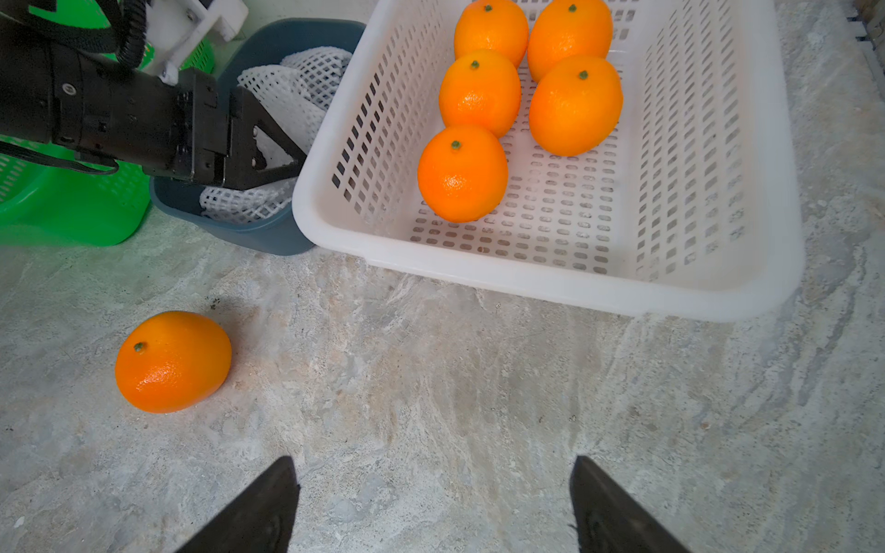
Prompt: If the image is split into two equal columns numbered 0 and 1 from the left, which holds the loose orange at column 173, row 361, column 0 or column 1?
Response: Column 0.

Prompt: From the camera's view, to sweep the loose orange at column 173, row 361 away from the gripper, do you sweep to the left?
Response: Yes.

